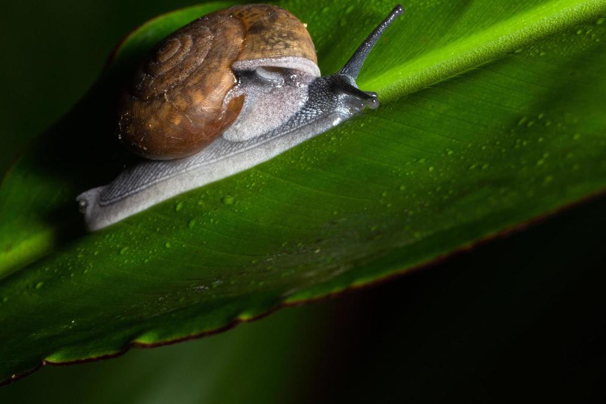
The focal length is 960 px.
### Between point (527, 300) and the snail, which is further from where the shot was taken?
Point (527, 300) is further.

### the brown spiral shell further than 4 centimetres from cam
Yep.

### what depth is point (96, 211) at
Somewhere near 9 centimetres.

